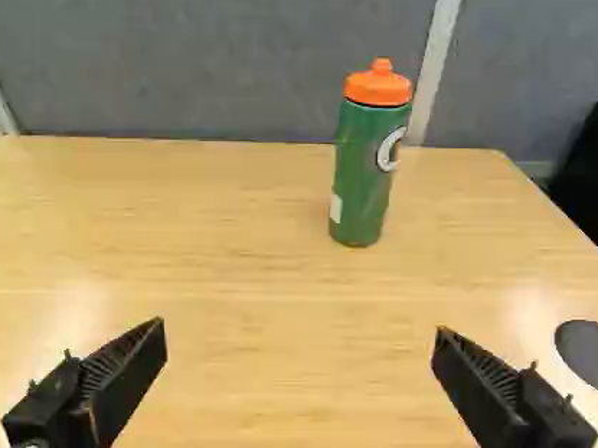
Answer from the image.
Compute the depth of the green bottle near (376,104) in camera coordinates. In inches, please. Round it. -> 14
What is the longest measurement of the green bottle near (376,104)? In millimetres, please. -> 219
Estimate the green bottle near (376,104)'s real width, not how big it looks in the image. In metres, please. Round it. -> 0.07
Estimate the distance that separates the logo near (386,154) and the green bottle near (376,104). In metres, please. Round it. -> 0.06
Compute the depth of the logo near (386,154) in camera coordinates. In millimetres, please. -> 385
